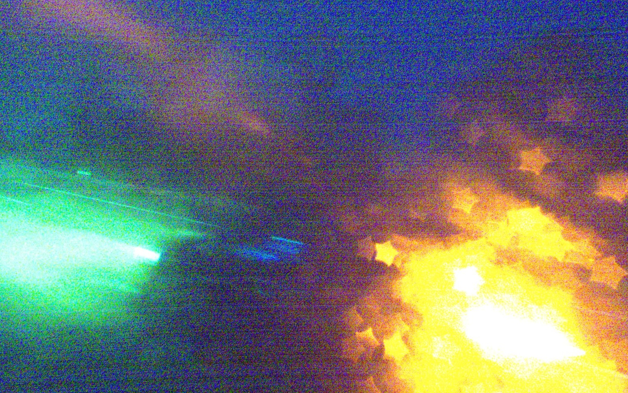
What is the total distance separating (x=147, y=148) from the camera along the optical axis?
52.9m

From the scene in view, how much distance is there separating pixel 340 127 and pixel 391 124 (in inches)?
177

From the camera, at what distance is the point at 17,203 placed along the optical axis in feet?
41.7

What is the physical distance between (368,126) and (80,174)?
2028cm

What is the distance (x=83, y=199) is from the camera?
18.0 metres

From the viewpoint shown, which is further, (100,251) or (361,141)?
(361,141)

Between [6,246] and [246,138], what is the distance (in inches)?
1216

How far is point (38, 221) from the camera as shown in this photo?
31.2 feet

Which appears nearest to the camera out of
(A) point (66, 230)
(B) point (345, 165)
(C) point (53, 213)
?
(A) point (66, 230)

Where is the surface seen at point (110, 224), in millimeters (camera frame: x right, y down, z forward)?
(-5657, 741, 10717)

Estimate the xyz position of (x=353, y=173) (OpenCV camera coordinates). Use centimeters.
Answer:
(331, -185, 3149)

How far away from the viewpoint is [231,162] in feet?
119

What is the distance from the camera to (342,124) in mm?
32891

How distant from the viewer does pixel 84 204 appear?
15.2 m

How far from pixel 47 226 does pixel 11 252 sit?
2.83 m

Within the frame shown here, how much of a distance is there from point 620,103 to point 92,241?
8.60 meters

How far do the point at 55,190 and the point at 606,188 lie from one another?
23.2 meters

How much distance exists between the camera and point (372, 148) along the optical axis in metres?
30.5

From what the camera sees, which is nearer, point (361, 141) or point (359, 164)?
point (361, 141)

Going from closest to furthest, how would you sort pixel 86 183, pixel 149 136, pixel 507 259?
pixel 507 259
pixel 86 183
pixel 149 136

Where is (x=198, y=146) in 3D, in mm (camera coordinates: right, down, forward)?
(-13557, -5606, 44971)

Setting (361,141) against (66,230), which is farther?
(361,141)

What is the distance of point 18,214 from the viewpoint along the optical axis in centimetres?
1017
